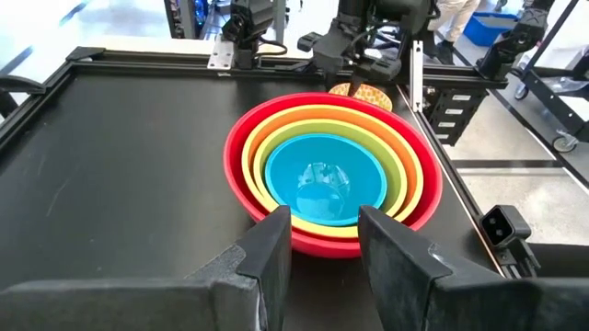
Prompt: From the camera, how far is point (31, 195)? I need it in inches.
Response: 15.6 inches

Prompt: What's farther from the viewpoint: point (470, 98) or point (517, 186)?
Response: Point (517, 186)

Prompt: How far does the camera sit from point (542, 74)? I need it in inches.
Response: 87.8 inches

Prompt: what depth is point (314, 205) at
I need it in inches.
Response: 15.6 inches

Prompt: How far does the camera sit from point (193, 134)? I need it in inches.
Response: 20.8 inches

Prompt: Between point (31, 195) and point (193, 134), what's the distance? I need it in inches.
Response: 9.4 inches

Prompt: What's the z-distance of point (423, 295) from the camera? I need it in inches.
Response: 2.4 inches

